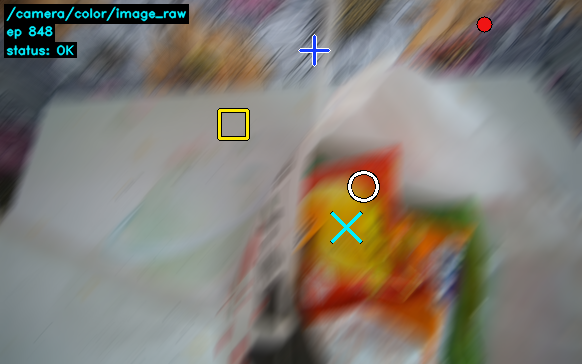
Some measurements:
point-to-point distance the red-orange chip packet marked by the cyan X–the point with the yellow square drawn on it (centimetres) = 34.2
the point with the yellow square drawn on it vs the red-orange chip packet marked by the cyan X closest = red-orange chip packet marked by the cyan X
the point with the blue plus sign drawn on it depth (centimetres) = 41.7
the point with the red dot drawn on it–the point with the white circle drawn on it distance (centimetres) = 53.2
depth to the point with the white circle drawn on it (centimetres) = 14.1
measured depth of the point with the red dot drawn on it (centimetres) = 41.3
